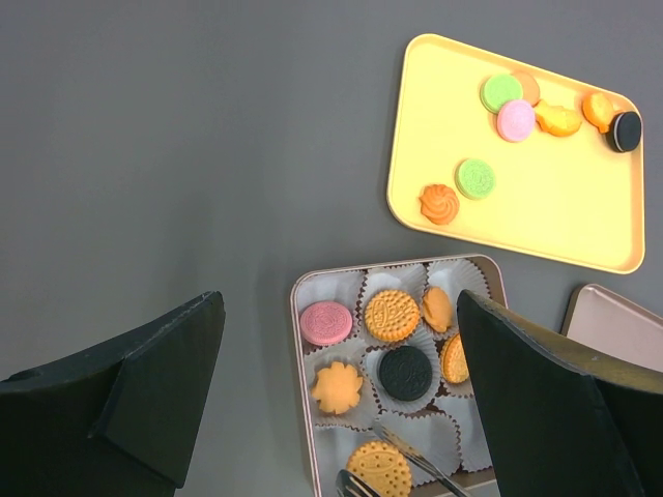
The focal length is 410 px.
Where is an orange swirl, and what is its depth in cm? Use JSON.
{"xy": [440, 204], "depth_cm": 39.7}
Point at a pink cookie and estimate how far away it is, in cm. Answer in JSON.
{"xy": [325, 321], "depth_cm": 34.1}
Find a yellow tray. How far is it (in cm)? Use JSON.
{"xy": [565, 202], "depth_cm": 44.9}
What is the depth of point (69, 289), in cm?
32.2
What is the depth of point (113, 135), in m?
0.351
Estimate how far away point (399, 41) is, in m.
0.436
